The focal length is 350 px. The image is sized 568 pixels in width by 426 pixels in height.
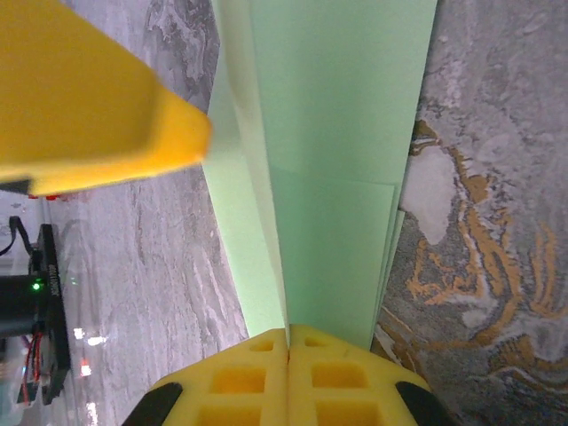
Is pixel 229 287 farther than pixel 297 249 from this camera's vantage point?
Yes

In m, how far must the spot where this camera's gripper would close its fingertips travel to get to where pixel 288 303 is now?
0.015

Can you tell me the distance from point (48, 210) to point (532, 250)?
1.693ft

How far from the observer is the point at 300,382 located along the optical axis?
0.064m

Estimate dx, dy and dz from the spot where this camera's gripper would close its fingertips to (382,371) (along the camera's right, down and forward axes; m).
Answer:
(0.018, -0.005, -0.027)

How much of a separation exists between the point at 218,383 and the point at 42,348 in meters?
0.383

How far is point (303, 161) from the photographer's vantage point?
10.6 cm

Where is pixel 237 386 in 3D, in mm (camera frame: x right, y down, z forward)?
(-10, 36, 72)

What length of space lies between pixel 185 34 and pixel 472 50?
153 millimetres

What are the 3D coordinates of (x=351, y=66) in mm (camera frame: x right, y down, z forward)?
(18, -40, 95)

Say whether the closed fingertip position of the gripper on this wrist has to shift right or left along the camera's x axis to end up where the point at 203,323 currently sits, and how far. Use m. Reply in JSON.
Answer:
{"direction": "left", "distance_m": 0.035}

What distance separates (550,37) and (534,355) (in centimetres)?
5.8

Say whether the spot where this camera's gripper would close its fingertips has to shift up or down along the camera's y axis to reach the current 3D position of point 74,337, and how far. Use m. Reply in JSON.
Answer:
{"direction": "down", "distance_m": 0.072}

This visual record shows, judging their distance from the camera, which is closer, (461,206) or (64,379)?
(461,206)

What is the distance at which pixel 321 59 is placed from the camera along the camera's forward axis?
10.4cm

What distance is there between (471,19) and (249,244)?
9.0 cm

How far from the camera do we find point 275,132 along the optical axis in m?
0.118

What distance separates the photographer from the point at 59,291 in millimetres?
353

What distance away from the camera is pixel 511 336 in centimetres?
6.4

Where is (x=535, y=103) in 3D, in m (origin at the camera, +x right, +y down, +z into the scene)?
(0.047, -0.021, 0.064)

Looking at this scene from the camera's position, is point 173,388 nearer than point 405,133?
Yes

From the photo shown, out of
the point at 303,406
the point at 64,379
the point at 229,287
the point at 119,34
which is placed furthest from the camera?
the point at 64,379

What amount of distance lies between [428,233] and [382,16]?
0.057m

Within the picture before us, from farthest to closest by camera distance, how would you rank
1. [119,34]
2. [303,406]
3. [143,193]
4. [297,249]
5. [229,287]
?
1. [119,34]
2. [143,193]
3. [229,287]
4. [297,249]
5. [303,406]

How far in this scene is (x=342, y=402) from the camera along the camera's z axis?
0.058m

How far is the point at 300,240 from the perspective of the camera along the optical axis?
105 millimetres

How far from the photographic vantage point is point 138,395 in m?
0.188
